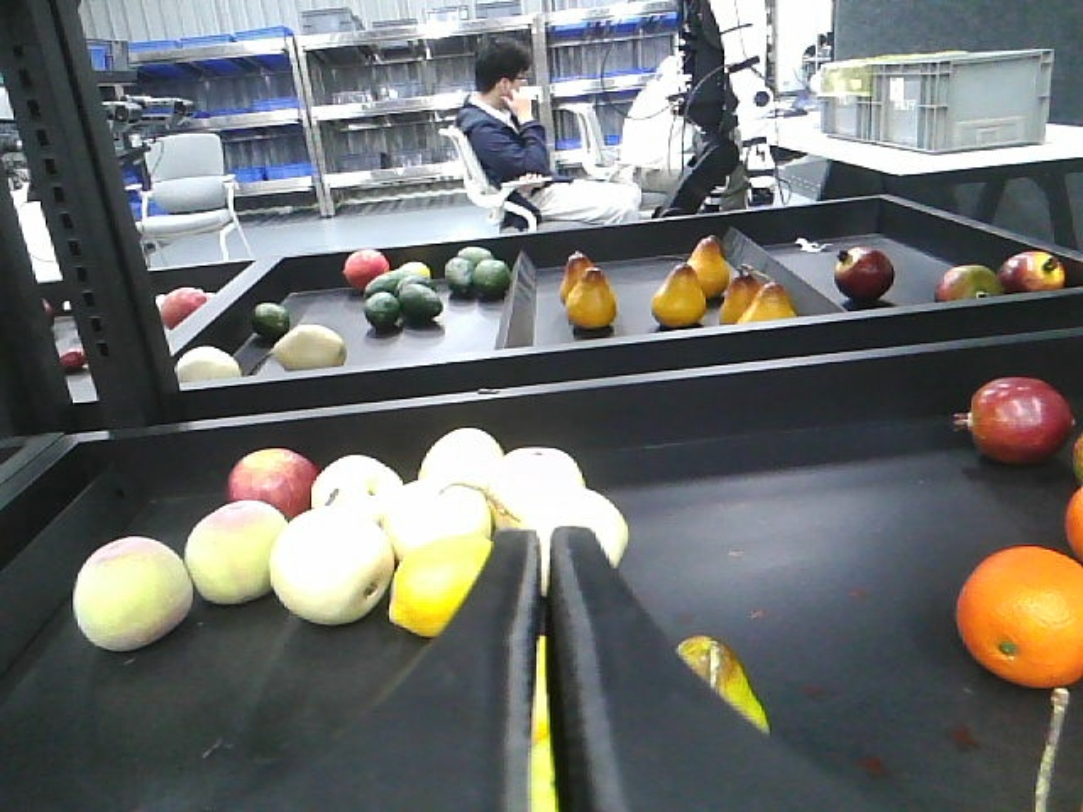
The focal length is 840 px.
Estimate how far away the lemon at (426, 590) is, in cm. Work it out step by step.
Physical size ≈ 6.7 cm
Opposite edges: (405, 628), (457, 538)
Size in the image = √((457 − 405)² + (628 − 538)²) = 104 px
Distance from the camera = focal length × physical size ÷ size in the image = 840 × 6.7 ÷ 104 = 54.1 cm
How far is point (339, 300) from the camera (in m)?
1.507
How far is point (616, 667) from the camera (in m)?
0.081
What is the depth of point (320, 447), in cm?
82.3
